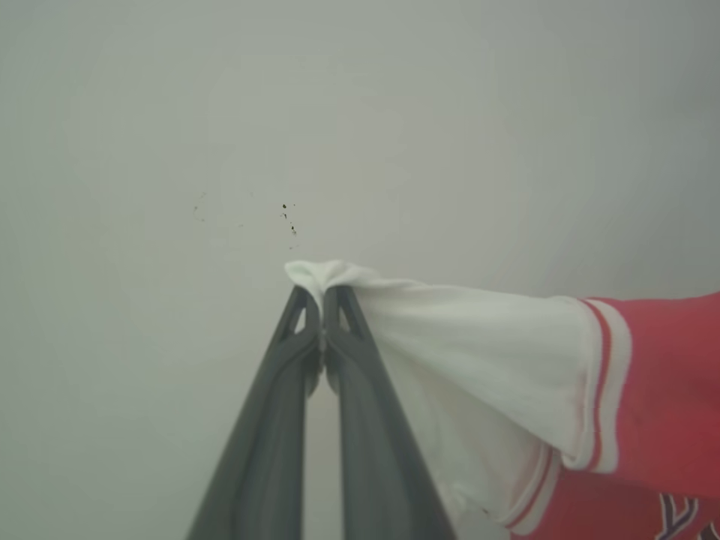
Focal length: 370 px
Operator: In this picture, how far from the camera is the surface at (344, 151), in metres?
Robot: Roughly 0.417 m.
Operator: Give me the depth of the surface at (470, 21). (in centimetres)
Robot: Roughly 49.0 cm from the viewpoint.
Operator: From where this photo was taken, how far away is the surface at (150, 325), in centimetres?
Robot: Close to 38.2 cm.
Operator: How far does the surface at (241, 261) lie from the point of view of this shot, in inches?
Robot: Its depth is about 15.8 in.
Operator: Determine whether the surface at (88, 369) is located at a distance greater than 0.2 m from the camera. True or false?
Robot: true
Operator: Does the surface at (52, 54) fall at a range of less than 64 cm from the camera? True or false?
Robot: true
